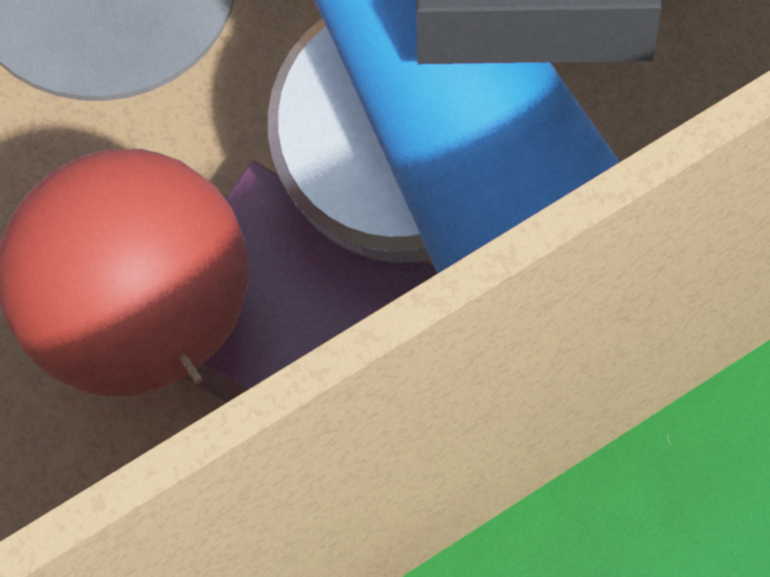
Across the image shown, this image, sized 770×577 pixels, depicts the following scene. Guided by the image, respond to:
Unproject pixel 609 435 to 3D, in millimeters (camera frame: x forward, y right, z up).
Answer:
(754, 75, -49)

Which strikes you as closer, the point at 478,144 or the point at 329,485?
the point at 329,485

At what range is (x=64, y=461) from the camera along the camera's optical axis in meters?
0.756

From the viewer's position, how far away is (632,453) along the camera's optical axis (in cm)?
76.1

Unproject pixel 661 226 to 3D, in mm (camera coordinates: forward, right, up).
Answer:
(588, 72, 16)

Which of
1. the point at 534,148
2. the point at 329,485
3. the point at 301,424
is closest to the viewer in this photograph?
the point at 301,424

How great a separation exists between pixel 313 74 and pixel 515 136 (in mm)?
96

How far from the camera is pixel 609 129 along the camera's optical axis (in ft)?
2.639

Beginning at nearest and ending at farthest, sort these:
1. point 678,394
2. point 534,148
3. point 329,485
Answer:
1. point 329,485
2. point 534,148
3. point 678,394

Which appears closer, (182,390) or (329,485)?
(329,485)

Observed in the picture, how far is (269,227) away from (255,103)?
0.069 metres

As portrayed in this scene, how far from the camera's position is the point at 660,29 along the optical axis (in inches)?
32.28

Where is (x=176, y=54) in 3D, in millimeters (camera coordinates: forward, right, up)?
(810, -75, 84)

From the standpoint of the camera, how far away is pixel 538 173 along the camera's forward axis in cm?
65.6

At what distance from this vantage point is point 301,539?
0.633m

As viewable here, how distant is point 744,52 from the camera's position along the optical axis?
0.817 metres

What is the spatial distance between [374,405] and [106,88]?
0.274m

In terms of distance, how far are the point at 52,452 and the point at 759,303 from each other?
24.0cm

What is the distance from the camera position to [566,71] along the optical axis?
81.3 centimetres

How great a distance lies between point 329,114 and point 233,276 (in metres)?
0.068

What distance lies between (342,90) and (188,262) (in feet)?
0.287

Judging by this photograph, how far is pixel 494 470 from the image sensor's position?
0.700 meters

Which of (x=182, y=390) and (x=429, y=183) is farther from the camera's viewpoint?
(x=182, y=390)
